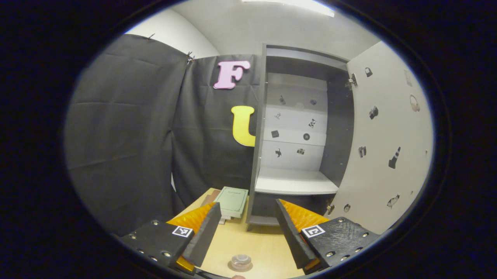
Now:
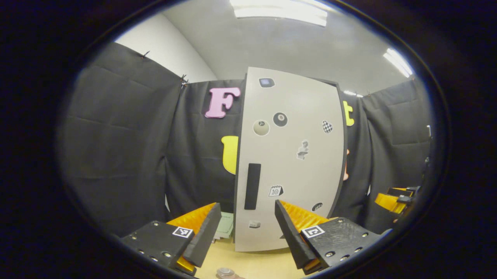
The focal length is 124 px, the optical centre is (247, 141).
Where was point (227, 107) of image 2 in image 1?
[237, 78]
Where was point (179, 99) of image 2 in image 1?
[186, 74]
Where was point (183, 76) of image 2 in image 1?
[189, 53]
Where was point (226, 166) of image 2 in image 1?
[236, 137]
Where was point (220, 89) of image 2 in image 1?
[229, 62]
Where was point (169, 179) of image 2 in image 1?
[176, 155]
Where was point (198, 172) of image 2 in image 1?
[207, 145]
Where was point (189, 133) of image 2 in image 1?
[197, 105]
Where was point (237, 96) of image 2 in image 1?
[247, 68]
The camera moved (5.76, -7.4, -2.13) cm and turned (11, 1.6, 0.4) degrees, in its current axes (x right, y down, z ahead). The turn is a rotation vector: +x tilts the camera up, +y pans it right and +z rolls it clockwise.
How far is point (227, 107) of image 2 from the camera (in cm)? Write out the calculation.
Same point in image 1: (237, 78)
Lens distortion: too large to triangulate
Estimated depth ≈ 102.6 cm
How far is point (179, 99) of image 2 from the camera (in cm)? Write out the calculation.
Same point in image 1: (186, 74)
Lens distortion: too large to triangulate
Estimated depth ≈ 108.4 cm
